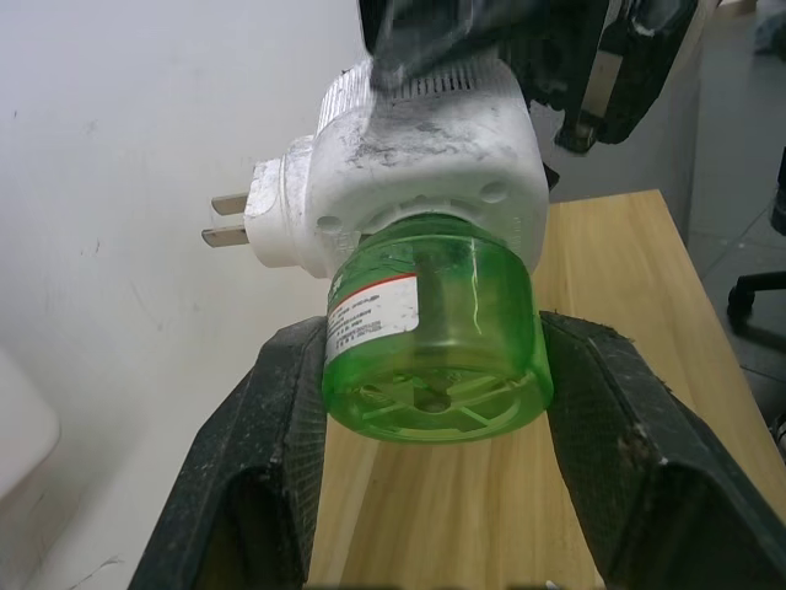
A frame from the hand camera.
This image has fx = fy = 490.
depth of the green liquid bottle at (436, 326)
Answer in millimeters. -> 73 mm
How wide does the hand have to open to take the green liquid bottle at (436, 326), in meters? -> 0.036 m
